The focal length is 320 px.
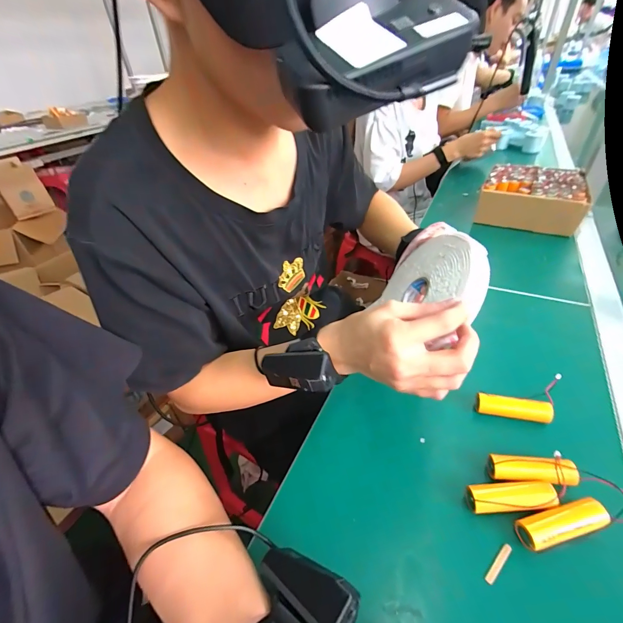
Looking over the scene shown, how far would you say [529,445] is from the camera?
0.342 m

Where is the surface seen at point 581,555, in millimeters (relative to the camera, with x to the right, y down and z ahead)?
(237, 214, 282)

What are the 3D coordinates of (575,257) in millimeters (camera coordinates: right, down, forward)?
(490, -101, 597)

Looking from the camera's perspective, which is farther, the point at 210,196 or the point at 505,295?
the point at 505,295

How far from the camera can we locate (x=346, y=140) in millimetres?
469

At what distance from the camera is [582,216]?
0.609m

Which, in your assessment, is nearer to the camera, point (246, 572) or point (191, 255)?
point (246, 572)

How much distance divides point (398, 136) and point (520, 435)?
37.07 inches

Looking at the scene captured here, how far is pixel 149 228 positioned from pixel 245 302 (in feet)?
0.480

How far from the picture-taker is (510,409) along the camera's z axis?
35.2 centimetres

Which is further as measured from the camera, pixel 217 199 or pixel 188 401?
pixel 188 401

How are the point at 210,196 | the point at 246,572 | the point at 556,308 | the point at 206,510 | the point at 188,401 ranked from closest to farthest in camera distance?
the point at 246,572, the point at 206,510, the point at 210,196, the point at 188,401, the point at 556,308

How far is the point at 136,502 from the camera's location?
268 millimetres

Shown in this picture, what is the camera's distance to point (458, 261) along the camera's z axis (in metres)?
0.316

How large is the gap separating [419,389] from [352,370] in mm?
68

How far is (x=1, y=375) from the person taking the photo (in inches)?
7.32

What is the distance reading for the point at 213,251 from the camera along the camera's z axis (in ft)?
1.120

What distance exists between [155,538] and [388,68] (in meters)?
0.349

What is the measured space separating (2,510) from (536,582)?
0.398 metres

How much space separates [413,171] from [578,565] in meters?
0.973

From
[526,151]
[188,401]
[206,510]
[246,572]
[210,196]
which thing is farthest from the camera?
[526,151]

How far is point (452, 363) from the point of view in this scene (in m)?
0.248

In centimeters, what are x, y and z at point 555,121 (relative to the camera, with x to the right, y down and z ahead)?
(133.4, -103.7, 175.8)
